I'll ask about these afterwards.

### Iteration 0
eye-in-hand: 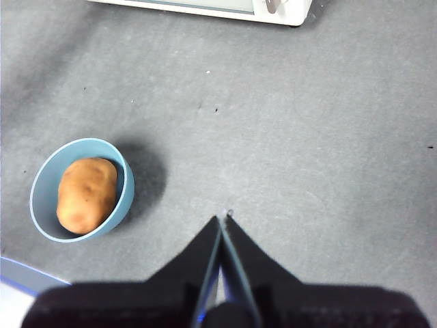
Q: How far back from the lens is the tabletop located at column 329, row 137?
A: That's 35.8 cm.
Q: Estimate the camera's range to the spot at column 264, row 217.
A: 34.2 cm from the camera.
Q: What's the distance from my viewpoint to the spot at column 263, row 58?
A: 41.7 cm or so.

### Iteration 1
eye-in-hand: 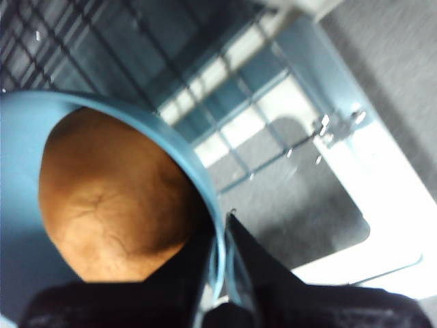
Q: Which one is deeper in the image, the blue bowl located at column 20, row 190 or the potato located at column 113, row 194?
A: The blue bowl lies farther out.

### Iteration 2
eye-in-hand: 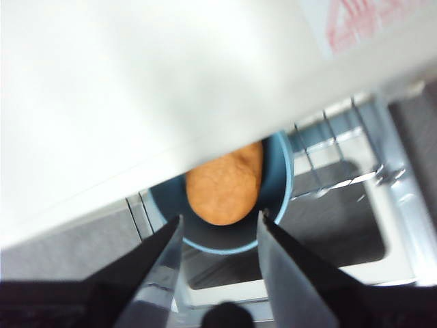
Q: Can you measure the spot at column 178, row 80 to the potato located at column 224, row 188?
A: Roughly 9.6 cm.
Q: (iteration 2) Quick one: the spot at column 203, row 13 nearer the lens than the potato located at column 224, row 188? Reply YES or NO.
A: YES.
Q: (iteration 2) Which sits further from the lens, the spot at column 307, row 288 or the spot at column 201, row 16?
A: That would be the spot at column 201, row 16.
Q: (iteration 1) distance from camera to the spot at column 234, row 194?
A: I'd say 25.1 cm.
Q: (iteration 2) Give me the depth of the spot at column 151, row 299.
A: It's about 8.8 cm away.
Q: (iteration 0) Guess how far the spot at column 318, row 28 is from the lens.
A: About 41.4 cm.
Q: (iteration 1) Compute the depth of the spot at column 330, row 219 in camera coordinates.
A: Around 22.8 cm.
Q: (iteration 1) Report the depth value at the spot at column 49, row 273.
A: It's roughly 15.3 cm from the lens.
